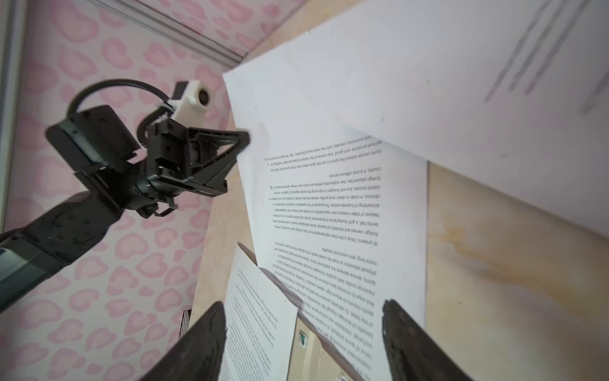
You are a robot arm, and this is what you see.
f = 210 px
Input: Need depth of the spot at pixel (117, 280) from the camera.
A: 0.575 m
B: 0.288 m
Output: A
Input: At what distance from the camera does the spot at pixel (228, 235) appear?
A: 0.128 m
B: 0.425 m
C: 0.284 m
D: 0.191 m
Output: B
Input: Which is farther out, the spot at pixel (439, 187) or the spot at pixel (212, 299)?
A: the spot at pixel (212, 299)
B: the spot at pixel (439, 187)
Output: A
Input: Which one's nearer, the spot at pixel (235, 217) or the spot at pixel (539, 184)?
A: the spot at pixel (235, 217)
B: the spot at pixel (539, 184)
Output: B
